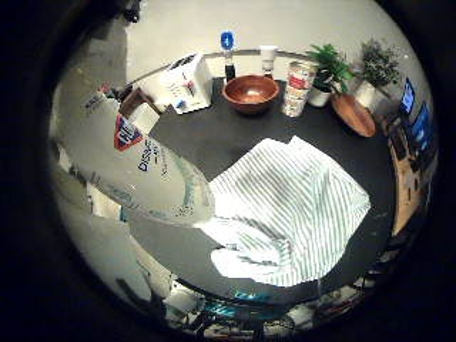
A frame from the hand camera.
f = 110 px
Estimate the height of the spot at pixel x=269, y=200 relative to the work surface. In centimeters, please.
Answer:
1.6
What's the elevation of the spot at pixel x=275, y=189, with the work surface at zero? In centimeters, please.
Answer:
1.8
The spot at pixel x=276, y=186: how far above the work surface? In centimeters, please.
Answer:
1.9
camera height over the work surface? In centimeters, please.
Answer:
28.2
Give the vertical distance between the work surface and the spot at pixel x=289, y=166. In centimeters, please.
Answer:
2.7
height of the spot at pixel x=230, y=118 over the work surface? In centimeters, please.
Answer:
0.0
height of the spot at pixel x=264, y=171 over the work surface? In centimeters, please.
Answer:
1.6
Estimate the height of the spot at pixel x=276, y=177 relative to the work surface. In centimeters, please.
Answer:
1.9
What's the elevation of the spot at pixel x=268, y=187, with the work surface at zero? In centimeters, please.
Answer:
1.5
